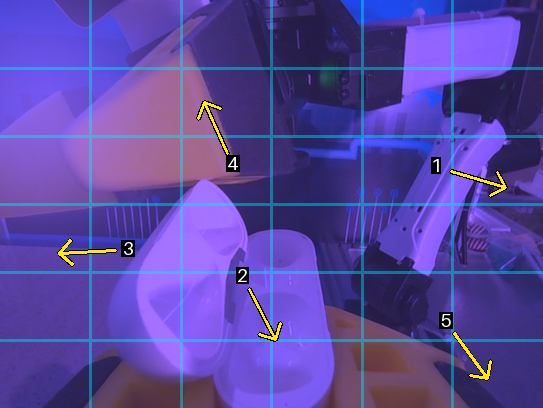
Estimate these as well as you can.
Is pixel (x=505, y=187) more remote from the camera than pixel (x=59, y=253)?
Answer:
Yes.
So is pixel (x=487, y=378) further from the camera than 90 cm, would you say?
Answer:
No.
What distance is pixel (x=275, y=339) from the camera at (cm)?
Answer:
6.5 cm.
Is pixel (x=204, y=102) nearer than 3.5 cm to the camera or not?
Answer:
No.
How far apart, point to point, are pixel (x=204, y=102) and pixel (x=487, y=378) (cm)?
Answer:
52.6 cm.
